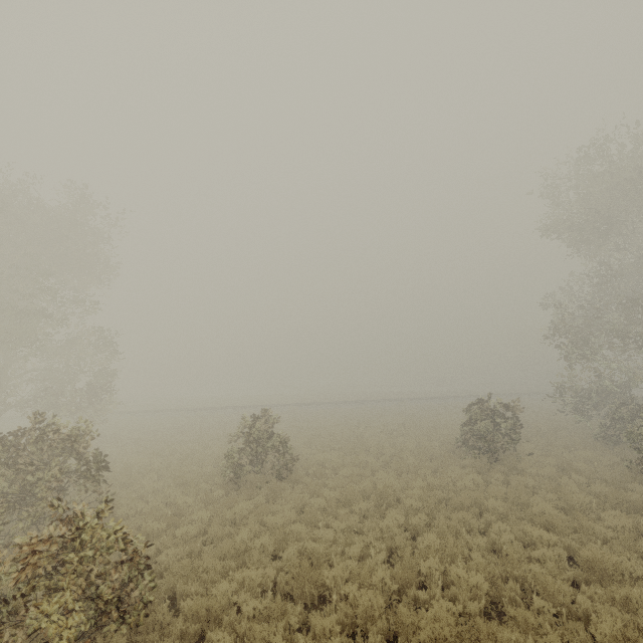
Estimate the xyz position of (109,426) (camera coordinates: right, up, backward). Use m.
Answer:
(-17.91, -8.85, -27.09)

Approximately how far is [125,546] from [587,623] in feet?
28.1

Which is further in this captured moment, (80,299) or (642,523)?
(80,299)

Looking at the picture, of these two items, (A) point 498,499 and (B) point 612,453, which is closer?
(A) point 498,499

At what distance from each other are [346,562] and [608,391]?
20.6 metres

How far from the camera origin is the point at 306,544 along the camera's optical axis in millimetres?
8117

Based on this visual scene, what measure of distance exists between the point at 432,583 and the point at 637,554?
5.41 meters

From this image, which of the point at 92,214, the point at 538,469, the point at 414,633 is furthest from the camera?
the point at 92,214

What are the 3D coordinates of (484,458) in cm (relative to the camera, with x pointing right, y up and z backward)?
(761, -639, -1498)

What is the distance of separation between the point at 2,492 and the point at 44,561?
18.4 ft

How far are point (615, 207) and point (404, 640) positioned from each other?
2269 cm

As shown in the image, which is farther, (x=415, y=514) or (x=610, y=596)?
(x=415, y=514)

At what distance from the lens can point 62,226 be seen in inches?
902

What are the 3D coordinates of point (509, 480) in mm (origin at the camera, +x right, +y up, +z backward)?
(7516, -6354, -12828)

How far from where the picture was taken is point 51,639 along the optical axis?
5551mm

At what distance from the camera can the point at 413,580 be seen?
679cm

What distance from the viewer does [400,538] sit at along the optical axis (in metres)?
8.24

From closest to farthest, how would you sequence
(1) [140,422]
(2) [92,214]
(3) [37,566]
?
(3) [37,566], (2) [92,214], (1) [140,422]

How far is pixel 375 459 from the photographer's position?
16.3 m
